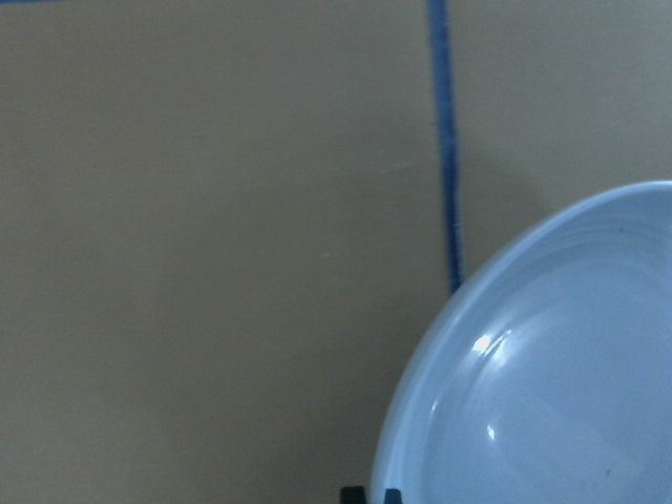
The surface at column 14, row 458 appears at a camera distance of 18.1 centimeters.
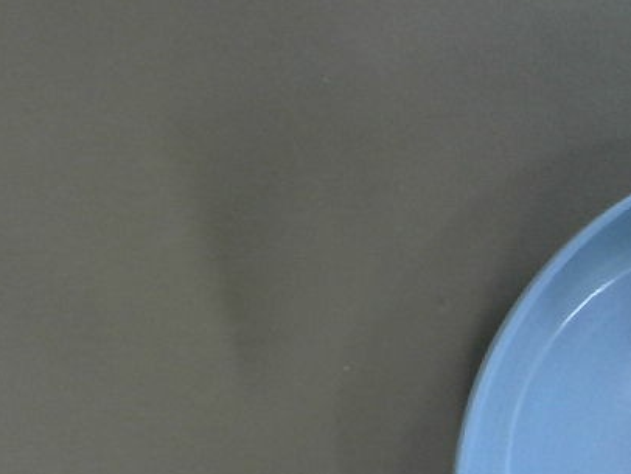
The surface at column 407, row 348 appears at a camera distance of 22.9 centimeters.
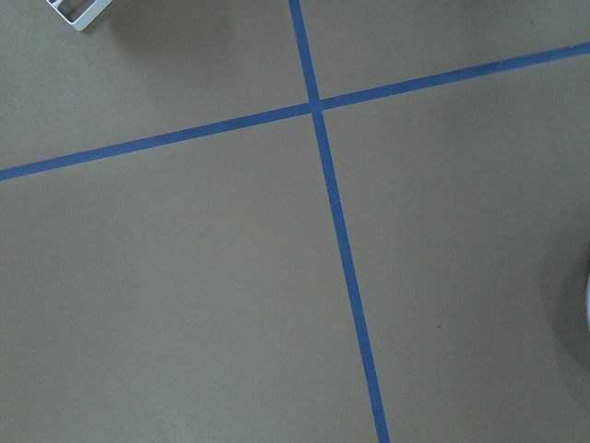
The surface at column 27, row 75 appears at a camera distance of 41.1 centimeters.
